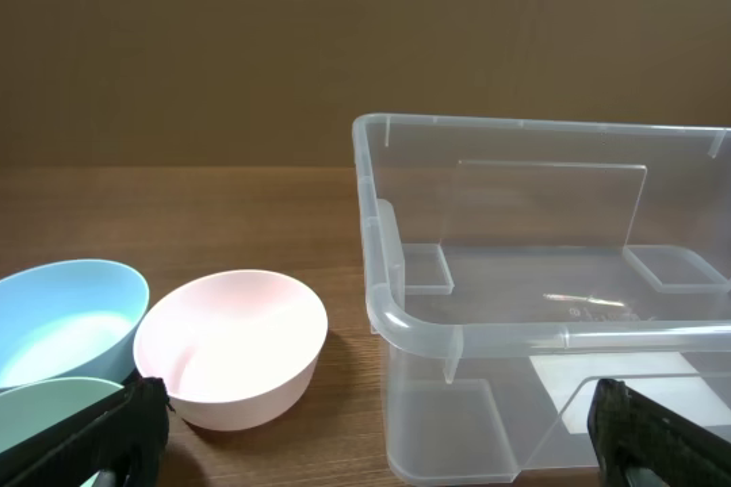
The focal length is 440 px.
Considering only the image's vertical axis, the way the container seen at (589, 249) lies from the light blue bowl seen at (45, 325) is up.
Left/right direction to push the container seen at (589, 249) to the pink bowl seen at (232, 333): left.
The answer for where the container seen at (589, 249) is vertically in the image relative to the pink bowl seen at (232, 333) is up.
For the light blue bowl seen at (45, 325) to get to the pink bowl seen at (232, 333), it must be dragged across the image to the right.
